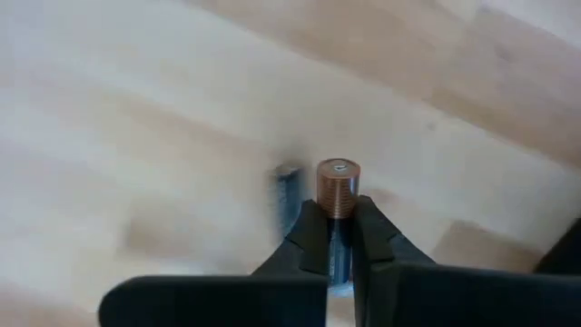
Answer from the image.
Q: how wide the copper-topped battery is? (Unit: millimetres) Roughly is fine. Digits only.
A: 13
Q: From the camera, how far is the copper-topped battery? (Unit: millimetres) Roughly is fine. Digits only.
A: 97
